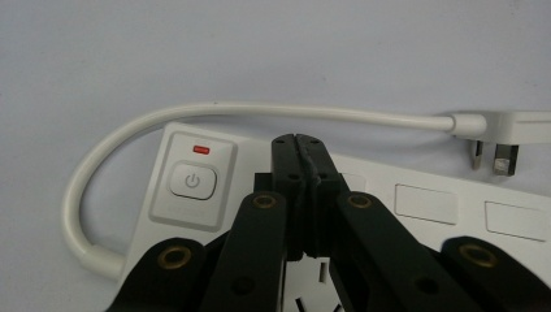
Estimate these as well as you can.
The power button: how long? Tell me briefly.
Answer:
About 1.8 centimetres, I think.
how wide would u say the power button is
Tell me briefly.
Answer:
Around 1.3 centimetres across.
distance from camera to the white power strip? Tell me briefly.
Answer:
11.9 centimetres, roughly.
